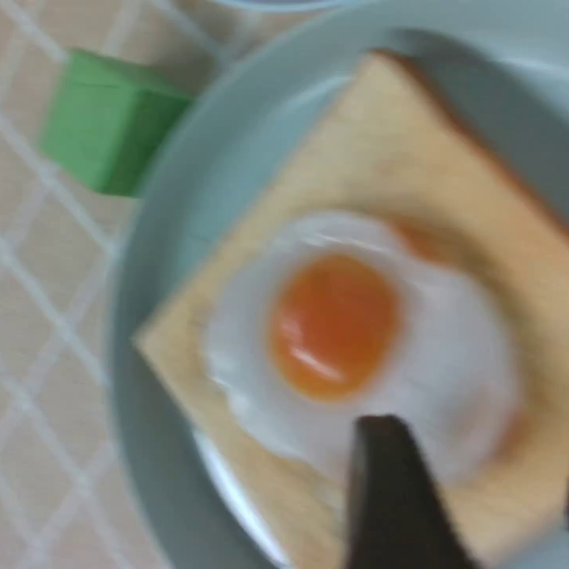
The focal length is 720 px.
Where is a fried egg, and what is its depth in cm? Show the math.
Location: (337, 324)
Endpoints: (248, 264), (485, 459)
Apparent span = √((485 − 248)² + (459 − 264)²) = 307 px
Real span ≈ 8.0 cm
Distance = focal length × real span ÷ apparent span = 720 × 8.0 ÷ 307 = 18.8 cm
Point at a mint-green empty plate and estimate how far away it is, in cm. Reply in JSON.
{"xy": [126, 329], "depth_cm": 24.0}
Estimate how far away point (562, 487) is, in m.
0.159
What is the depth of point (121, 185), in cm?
22.8
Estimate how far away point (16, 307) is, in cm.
30.1
